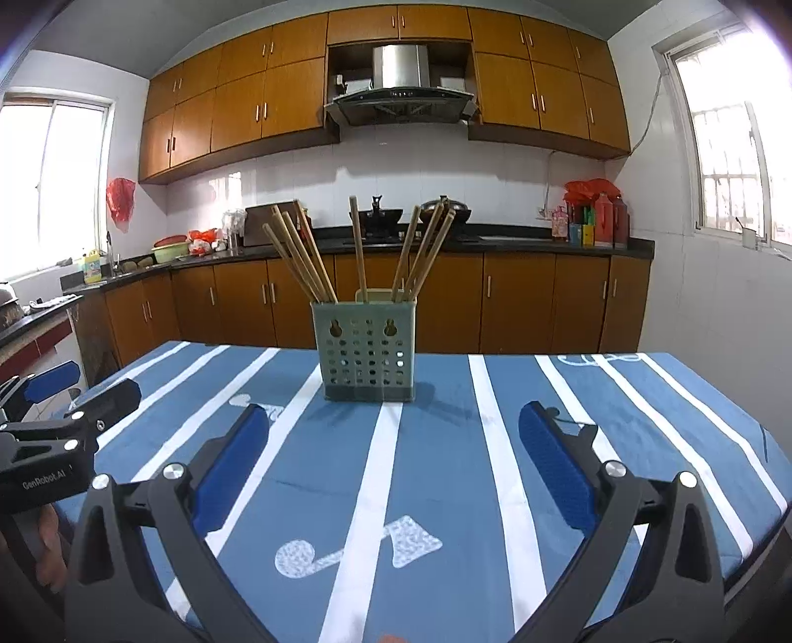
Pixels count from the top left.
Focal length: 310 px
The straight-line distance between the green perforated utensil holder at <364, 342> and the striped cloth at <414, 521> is 0.226 m.
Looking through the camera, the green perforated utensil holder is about 0.386 m away.
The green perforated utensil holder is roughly 0.127 m across.
